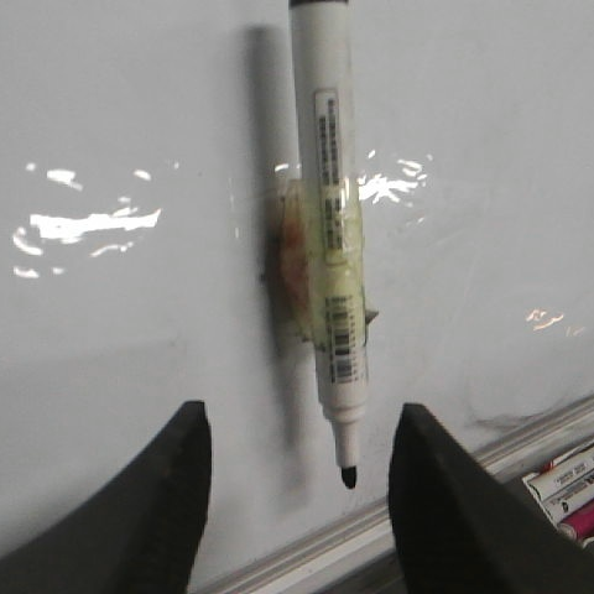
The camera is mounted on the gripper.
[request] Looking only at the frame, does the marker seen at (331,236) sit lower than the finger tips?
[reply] No.
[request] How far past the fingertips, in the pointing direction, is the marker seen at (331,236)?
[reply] Around 2.4 in to go.
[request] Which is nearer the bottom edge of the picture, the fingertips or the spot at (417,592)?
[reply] The spot at (417,592) is closer to the bottom edge than the fingertips.
